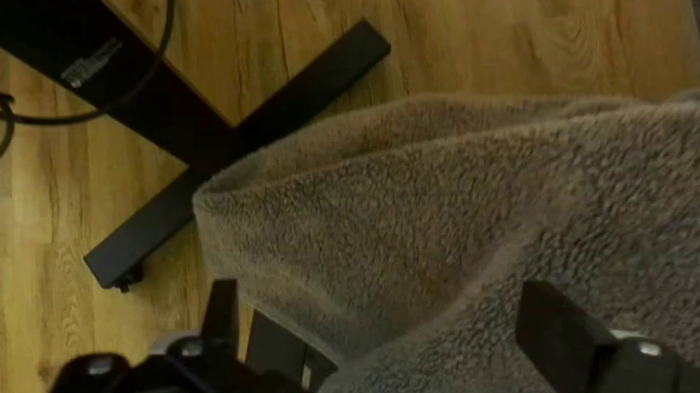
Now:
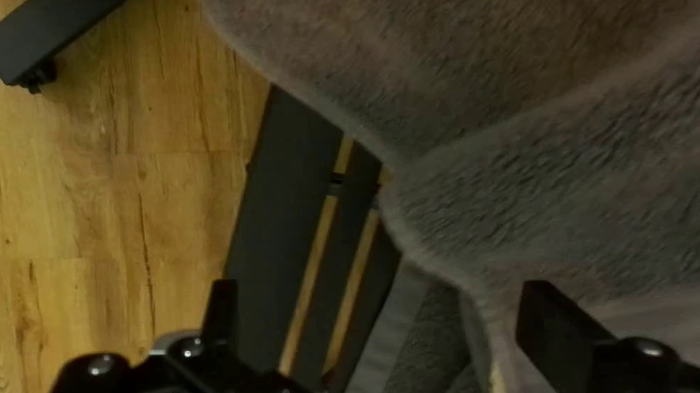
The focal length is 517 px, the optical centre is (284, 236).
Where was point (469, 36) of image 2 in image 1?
[358, 286]
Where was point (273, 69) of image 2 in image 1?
[252, 299]
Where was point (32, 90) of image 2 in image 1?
[123, 290]
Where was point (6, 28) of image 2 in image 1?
[106, 246]
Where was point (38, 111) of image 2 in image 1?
[128, 305]
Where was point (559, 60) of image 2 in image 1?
[416, 301]
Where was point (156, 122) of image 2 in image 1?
hidden
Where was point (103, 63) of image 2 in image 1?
[179, 263]
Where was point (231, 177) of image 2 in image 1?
hidden
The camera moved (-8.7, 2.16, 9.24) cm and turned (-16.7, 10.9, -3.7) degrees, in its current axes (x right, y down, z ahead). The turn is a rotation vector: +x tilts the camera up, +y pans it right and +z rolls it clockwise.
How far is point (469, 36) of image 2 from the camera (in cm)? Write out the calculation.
In image 1: (358, 286)
Lens distortion: small
With the camera's turn undone = (358, 286) rotated by (16.7, -10.9, 3.7) degrees = (260, 135)
Shift in x = 260 - 469 = -209 px
Pixels from centre = 260 - 284 = -24 px
Depth = (focal length * move right - pixels from centre * move ahead) / shift = (517 * (-8.7) - (-24) * 9.24) / (-209) = (-4497.9 - (-221.76)) / (-209) = -4276.14 / (-209) = 20.5 cm
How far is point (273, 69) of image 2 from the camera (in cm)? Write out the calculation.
In image 1: (252, 299)
Lens distortion: small
With the camera's turn undone = (252, 299) rotated by (16.7, -10.9, 3.7) degrees = (150, 141)
Shift in x = 150 - 273 = -123 px
Pixels from centre = 150 - 284 = -134 px
Depth = (focal length * move right - pixels from centre * move ahead) / shift = (517 * (-8.7) - (-134) * 9.24) / (-123) = (-4497.9 - (-1238.16)) / (-123) = -3259.74 / (-123) = 26.5 cm
